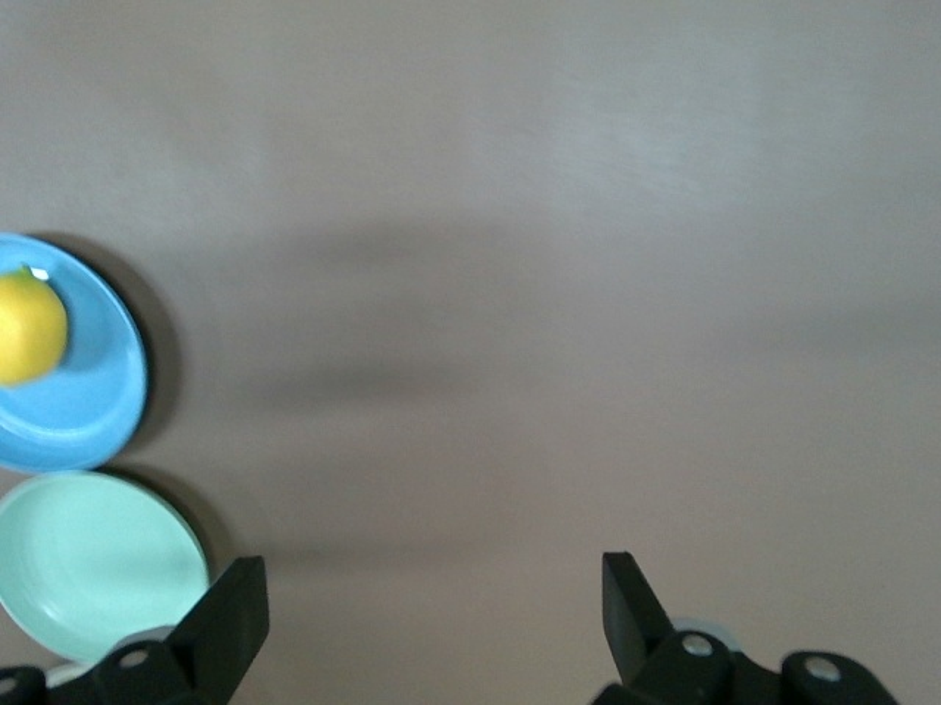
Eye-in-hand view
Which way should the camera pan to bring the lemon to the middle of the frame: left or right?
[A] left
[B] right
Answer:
A
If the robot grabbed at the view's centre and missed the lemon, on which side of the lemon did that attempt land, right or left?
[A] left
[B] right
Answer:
B
